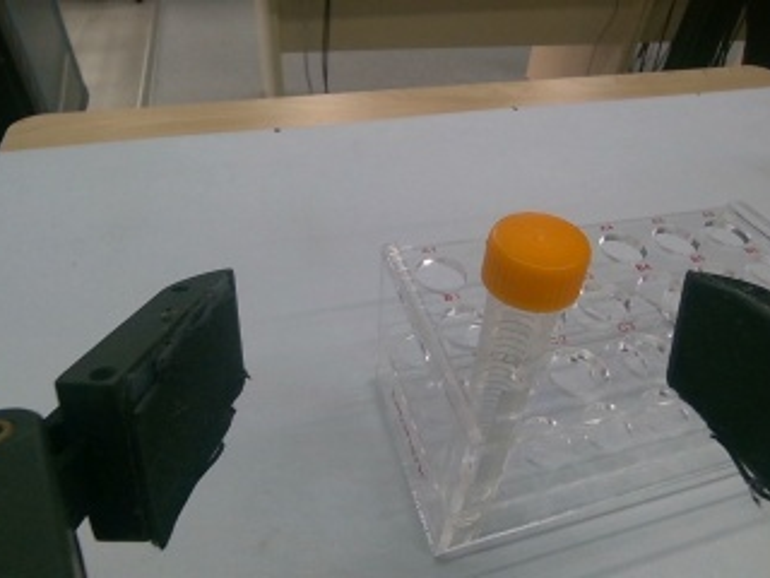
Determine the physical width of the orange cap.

0.8 inches.

